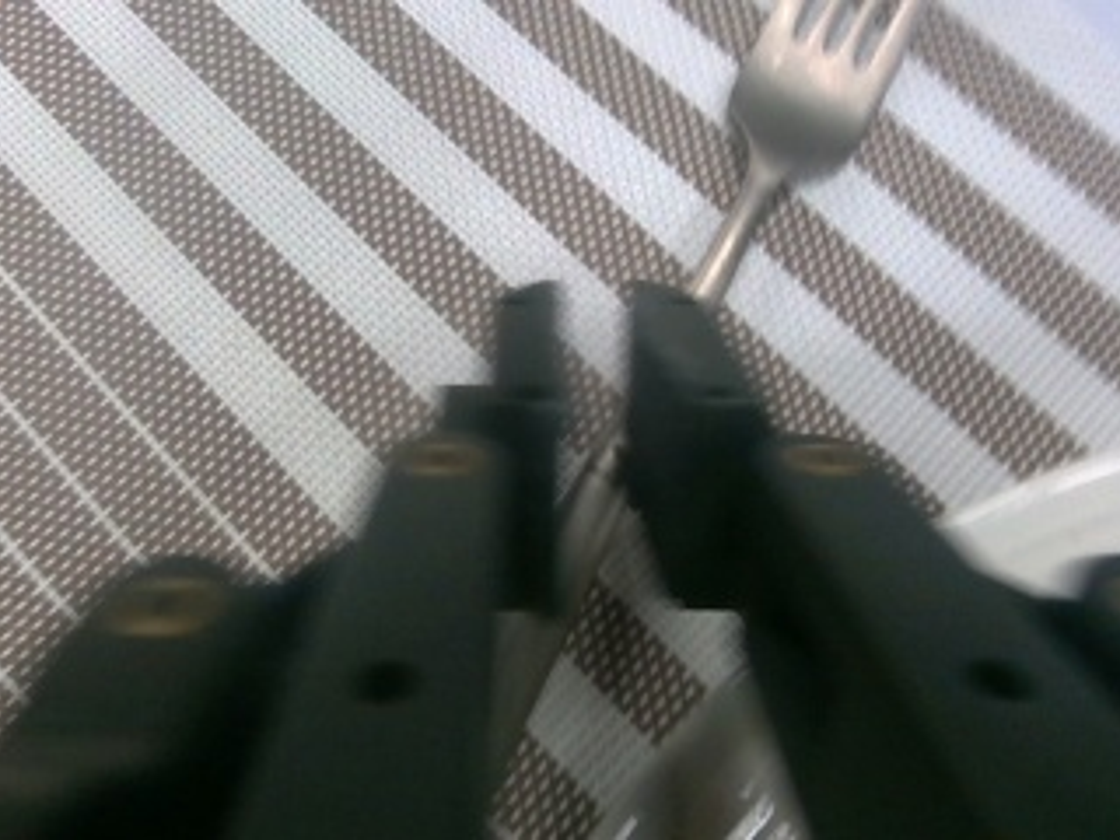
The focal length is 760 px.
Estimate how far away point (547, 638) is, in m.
0.106
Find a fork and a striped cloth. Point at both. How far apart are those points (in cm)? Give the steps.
Fork: pixel (820, 64), depth ≈ 12.1 cm
Striped cloth: pixel (176, 218), depth ≈ 12.3 cm
Gap in the image plane ≈ 10.7 cm
Depth gap = 12.3 - 12.1 = 0.2 cm
Distance = √(gap in the image plane² + depth gap²) = √(10.7² + 0.2²) = 10.7 cm
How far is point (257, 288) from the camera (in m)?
0.120
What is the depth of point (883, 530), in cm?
6.5
